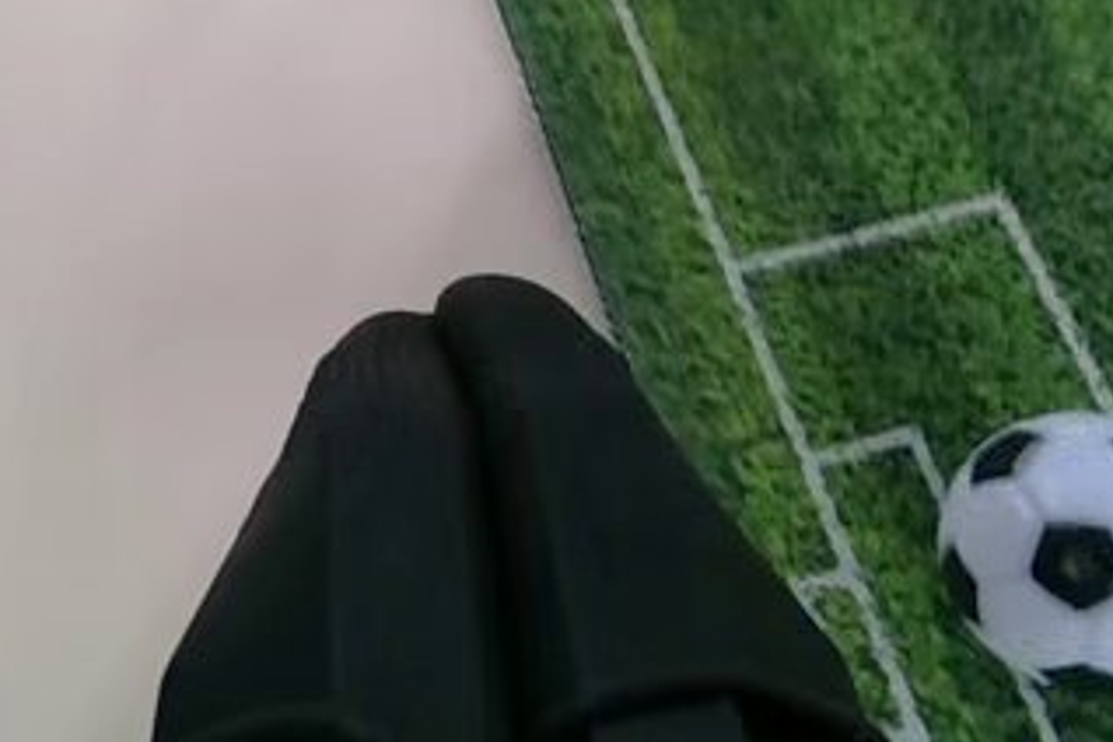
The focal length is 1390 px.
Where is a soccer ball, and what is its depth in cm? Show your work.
Pixel: (1086, 537)
Edge pixels: (1092, 414), (1092, 684)
Size in pixels = 684 - 414 = 270 px
Actual size: about 2.1 cm
Depth = focal length * actual size / size in pixels = 1390 * 2.1 / 270 = 10.8 cm
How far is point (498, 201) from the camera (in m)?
0.145
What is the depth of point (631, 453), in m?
0.072
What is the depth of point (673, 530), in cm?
6.7
